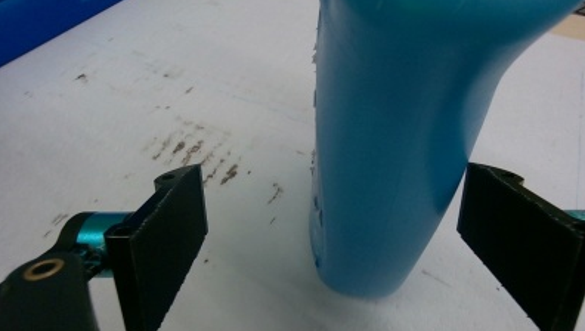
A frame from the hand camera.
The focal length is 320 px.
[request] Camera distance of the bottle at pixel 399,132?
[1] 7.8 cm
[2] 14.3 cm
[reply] [1] 7.8 cm
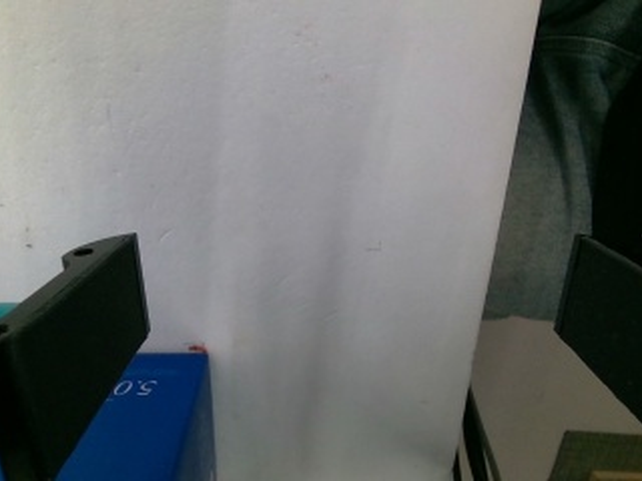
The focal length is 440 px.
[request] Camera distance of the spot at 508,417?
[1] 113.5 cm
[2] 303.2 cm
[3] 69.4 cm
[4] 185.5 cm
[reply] [1] 113.5 cm
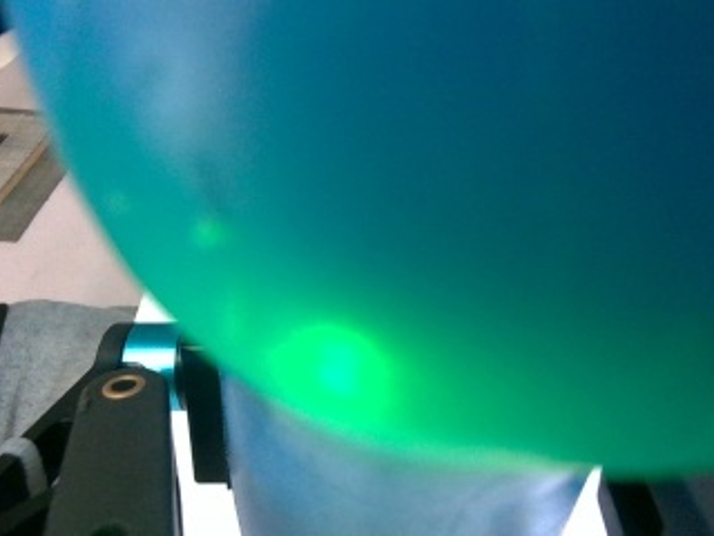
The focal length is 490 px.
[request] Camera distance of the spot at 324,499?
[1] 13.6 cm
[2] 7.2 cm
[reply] [2] 7.2 cm
